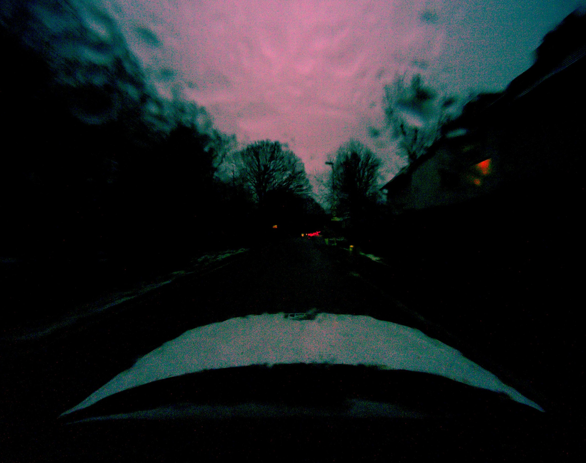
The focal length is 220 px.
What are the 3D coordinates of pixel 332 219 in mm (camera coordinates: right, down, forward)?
(3271, -925, 20052)

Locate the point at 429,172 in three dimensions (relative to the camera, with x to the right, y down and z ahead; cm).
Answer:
(809, -347, 1338)

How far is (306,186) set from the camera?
1610 inches

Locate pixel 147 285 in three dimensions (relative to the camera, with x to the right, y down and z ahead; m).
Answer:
(-4.46, 1.63, 6.52)

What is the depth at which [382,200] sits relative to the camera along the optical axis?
24424mm

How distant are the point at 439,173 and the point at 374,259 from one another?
751 centimetres

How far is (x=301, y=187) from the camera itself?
3639 cm

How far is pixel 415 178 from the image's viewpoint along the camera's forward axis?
13.4m

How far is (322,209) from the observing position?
20246 millimetres

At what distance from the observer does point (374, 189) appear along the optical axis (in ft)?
77.3

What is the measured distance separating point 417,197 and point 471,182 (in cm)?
301

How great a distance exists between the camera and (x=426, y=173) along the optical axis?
13385mm

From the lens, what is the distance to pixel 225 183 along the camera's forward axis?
2138cm

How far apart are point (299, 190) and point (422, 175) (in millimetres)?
24414

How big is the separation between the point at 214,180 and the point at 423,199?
554 inches

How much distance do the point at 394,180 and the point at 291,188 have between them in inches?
938

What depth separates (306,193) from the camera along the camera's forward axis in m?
42.4
